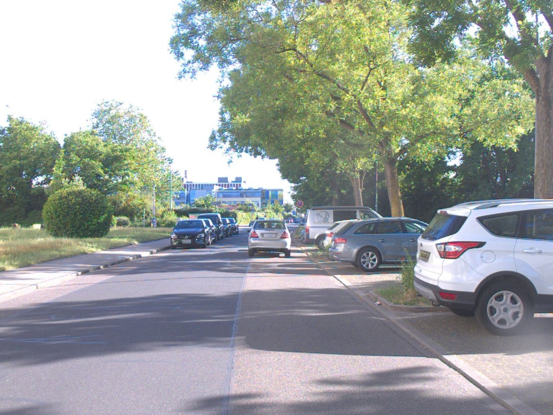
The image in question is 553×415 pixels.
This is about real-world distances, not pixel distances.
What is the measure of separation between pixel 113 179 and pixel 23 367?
70.6 m

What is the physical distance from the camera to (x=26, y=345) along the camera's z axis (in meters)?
7.41

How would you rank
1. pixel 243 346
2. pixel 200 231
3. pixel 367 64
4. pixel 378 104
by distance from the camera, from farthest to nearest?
1. pixel 200 231
2. pixel 378 104
3. pixel 367 64
4. pixel 243 346

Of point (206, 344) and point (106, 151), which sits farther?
point (106, 151)

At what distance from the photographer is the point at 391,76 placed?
2041 centimetres

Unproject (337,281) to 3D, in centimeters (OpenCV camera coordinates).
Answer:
(146, 170, 1551)

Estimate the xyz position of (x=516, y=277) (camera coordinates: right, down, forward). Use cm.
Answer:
(322, 90, 875)

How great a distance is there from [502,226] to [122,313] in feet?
18.6

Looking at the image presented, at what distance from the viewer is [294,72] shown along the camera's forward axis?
71.5 ft

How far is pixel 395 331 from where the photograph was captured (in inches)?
342

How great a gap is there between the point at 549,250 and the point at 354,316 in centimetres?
297

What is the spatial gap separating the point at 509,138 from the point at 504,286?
1497 cm

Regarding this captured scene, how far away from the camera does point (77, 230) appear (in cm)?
3454

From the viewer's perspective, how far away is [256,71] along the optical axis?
2728 centimetres

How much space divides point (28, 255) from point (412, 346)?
1591 cm

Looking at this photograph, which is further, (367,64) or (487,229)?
(367,64)

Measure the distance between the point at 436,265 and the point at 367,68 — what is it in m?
13.8

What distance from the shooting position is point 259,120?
1063 inches

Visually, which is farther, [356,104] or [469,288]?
[356,104]

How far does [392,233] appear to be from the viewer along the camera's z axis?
1871cm

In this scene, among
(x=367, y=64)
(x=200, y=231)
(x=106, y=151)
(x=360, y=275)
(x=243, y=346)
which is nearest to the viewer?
(x=243, y=346)

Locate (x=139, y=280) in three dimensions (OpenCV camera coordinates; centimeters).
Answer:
(-326, 164, 1514)

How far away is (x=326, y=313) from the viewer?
33.1 feet
